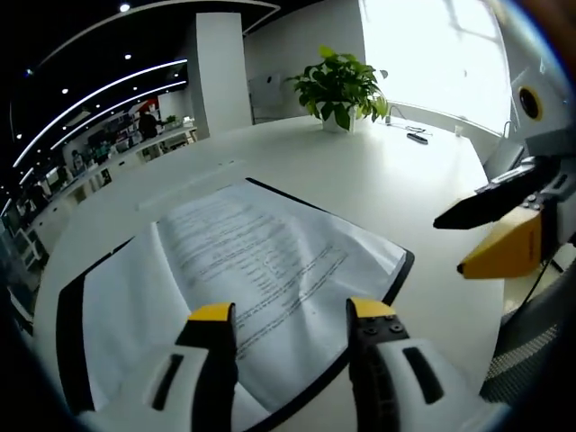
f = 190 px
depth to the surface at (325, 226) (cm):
20.9
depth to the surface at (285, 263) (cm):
17.3
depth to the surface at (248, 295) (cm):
14.6
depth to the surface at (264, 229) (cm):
21.9
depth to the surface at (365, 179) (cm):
32.9
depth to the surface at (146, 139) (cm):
301.8
